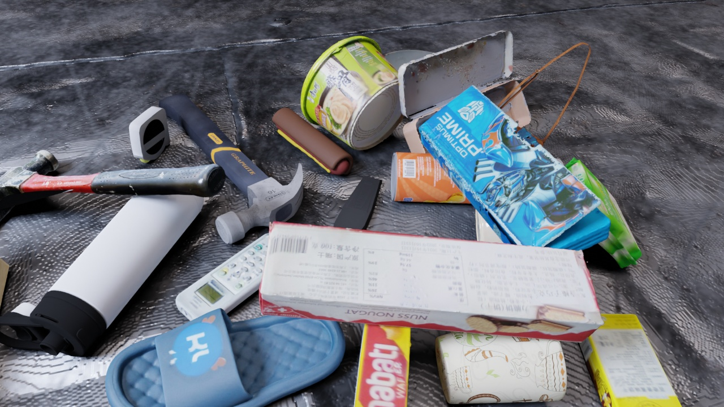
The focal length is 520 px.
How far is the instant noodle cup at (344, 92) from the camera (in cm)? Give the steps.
Edge pixels: (354, 36), (354, 149)
True size ≈ 16.0 cm
Apparent size = 149 - 36 = 113 px
Depth = focal length * true size / apparent size = 520 * 16.0 / 113 = 73.6 cm
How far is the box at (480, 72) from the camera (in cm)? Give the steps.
Edge pixels: (403, 128), (524, 96)
True size ≈ 17.8 cm
Apparent size = sqrt((524 - 403)^2 + (128 - 96)^2) = 125 px
Depth = focal length * true size / apparent size = 520 * 17.8 / 125 = 74.0 cm
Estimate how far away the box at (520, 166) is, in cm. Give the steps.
Edge pixels: (441, 108), (583, 249)
True size ≈ 21.7 cm
Apparent size = sqrt((583 - 441)^2 + (249 - 108)^2) = 200 px
Depth = focal length * true size / apparent size = 520 * 21.7 / 200 = 56.4 cm
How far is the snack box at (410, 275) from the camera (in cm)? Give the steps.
Edge pixels: (264, 269), (597, 299)
True size ≈ 28.1 cm
Apparent size = sqrt((597 - 264)^2 + (299 - 269)^2) = 334 px
Depth = focal length * true size / apparent size = 520 * 28.1 / 334 = 43.7 cm
